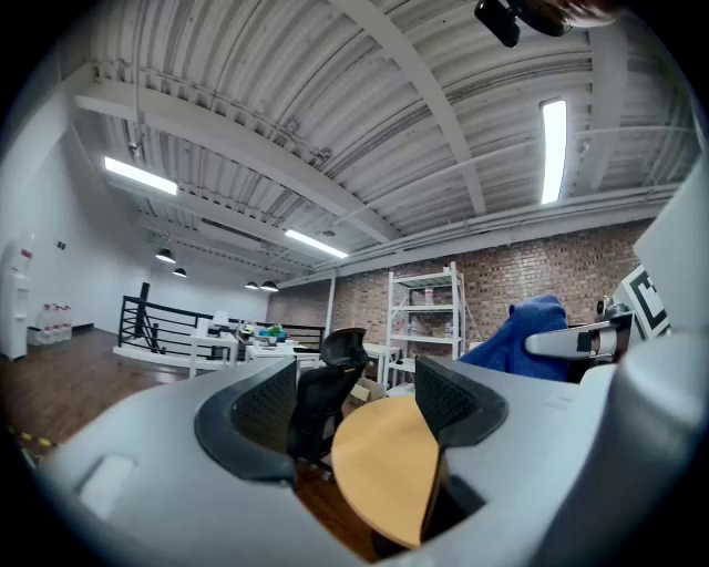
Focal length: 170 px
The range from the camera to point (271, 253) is 4.0 metres.
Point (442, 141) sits 1.3 metres from the camera.
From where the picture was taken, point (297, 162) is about 1.6 metres away.
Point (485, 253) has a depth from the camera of 2.2 metres.
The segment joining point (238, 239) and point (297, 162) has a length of 2.7 metres.
